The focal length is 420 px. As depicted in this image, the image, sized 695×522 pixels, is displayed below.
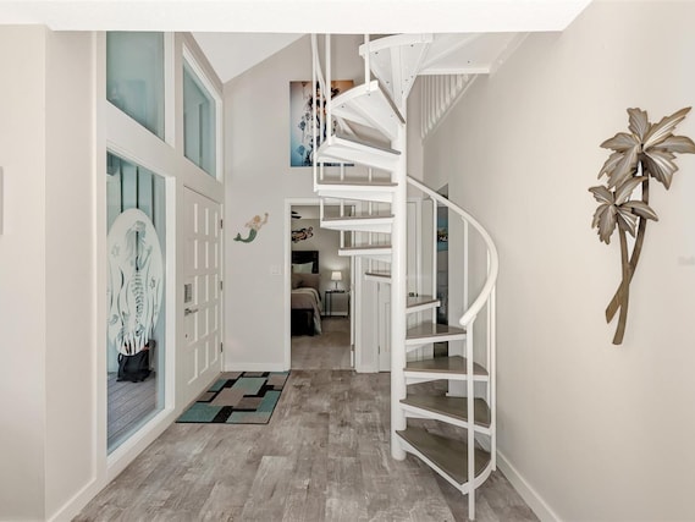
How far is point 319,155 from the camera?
2939mm

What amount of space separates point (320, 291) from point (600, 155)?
833 centimetres

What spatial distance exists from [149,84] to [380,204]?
8.66 ft

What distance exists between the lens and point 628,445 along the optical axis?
5.12 ft

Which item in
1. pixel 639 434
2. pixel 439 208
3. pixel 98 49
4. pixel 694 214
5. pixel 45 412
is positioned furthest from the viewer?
pixel 439 208

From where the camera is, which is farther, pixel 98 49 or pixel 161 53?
pixel 161 53

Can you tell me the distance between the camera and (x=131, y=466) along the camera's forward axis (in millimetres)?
2579

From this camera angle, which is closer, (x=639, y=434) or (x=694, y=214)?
(x=694, y=214)

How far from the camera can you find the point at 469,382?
2.21m

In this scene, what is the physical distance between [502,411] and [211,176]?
11.5 ft

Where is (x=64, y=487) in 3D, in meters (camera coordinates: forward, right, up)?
(1.97, -1.38, -1.10)

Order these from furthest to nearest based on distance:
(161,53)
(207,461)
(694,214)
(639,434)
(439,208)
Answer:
1. (439,208)
2. (161,53)
3. (207,461)
4. (639,434)
5. (694,214)

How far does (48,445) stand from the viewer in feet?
6.10

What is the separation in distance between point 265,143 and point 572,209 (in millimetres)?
3780

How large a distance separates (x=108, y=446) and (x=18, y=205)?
4.96 ft

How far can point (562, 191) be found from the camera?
1956 mm

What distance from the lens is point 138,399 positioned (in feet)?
9.55

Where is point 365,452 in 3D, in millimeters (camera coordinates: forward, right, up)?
(2826, 120, -1295)

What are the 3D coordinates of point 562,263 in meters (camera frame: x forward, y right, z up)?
(1.96, 0.99, -0.01)

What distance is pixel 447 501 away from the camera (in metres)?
2.28

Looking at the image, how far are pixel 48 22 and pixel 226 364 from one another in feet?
12.4

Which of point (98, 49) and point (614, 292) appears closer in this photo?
point (614, 292)

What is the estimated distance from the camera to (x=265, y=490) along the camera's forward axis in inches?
91.8
